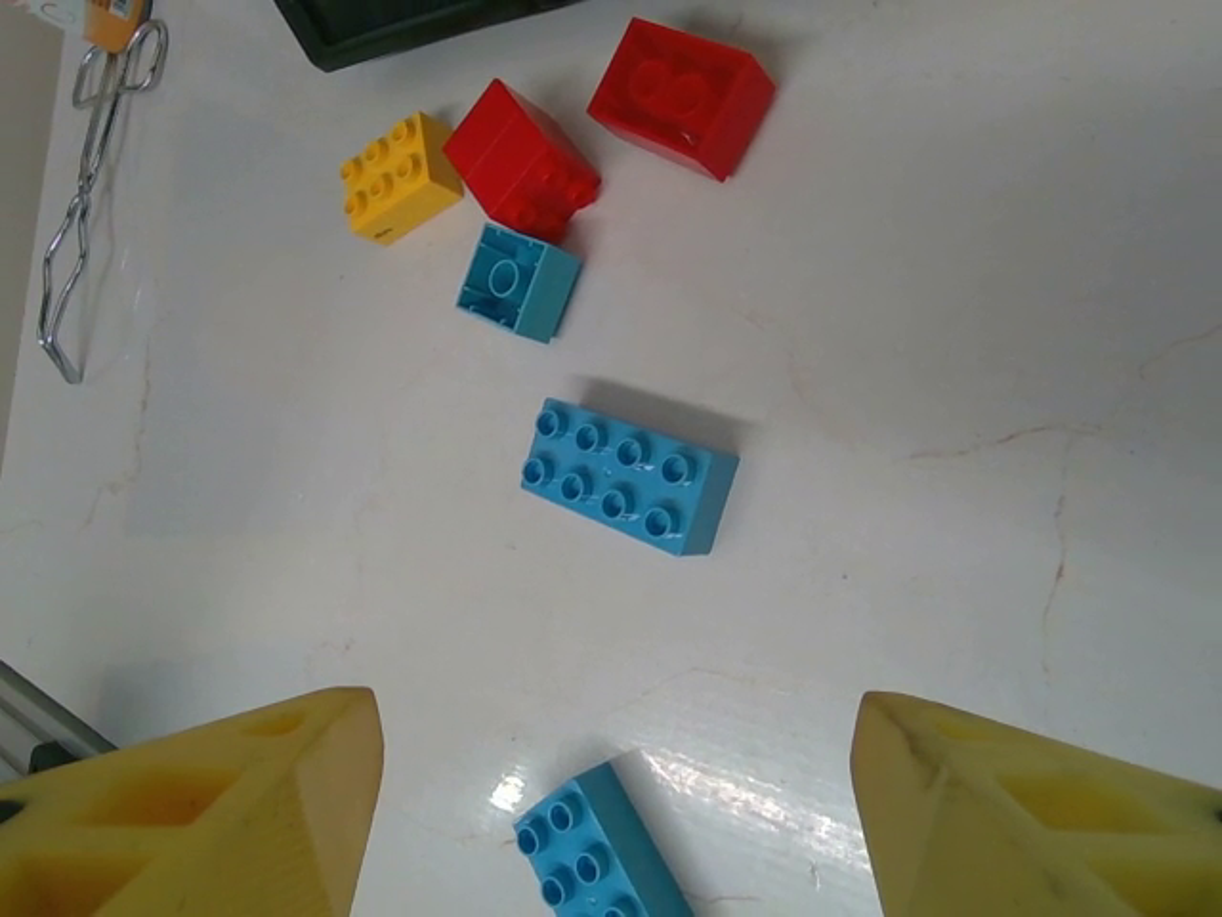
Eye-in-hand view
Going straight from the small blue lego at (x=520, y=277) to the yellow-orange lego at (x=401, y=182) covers 8.0 centimeters.
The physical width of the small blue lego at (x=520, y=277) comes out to 3.7 centimeters.
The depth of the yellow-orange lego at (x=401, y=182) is 29.3 centimeters.
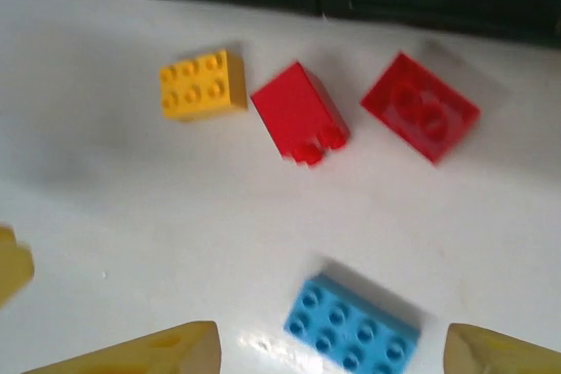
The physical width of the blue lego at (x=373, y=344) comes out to 3.3 centimeters.
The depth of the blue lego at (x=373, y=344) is 19.7 centimeters.
